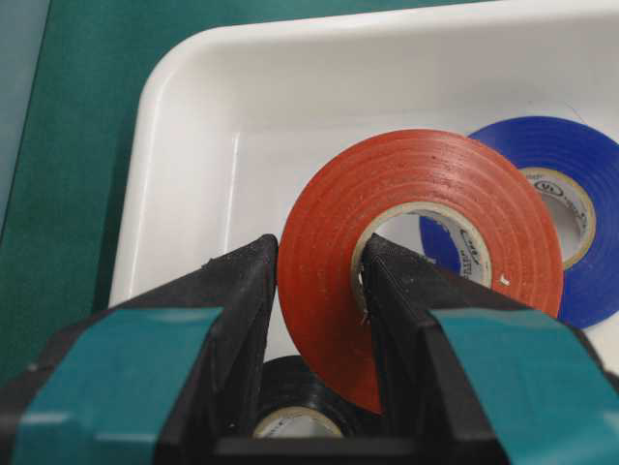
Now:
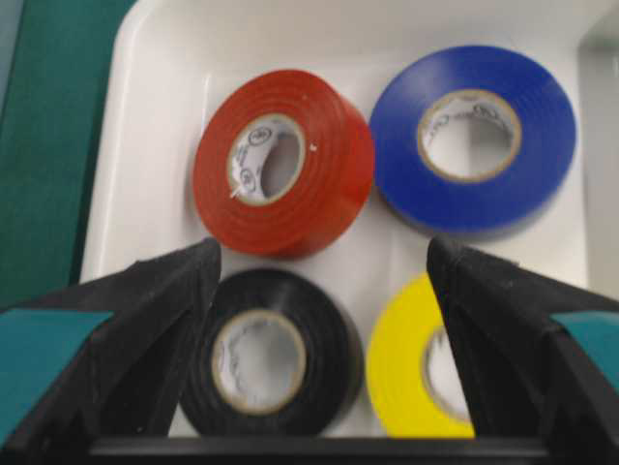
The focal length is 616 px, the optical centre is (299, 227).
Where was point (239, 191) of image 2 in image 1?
hidden
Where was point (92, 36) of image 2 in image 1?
[113, 84]
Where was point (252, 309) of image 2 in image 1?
[290, 405]
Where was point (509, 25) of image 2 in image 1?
[574, 92]
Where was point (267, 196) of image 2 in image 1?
hidden
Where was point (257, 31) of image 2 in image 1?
[295, 90]
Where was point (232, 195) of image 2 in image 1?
hidden
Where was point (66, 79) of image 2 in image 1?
[84, 131]
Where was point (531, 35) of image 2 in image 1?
[597, 103]
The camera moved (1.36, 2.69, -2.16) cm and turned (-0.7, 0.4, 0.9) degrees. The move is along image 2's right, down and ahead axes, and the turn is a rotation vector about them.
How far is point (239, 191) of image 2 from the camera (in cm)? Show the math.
Match in image 1: hidden, so can't triangulate
Estimated depth ≈ 23.7 cm
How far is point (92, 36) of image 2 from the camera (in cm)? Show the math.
Match in image 1: (113, 84)
Lens distortion: small
Corrected for the turn = (113, 84) rotated by (0.7, -0.4, -0.9) degrees = (105, 79)
Parallax in y = 79 - 36 = 43 px
Pixels from centre = 79 - 227 = -148 px
Depth = (focal length · move down - pixels from centre · move ahead) / parallax = (616 · 2.69 - (-148) · (-2.16)) / 43 = (1657.04 - 319.68) / 43 = 1337.36 / 43 = 31.1 cm
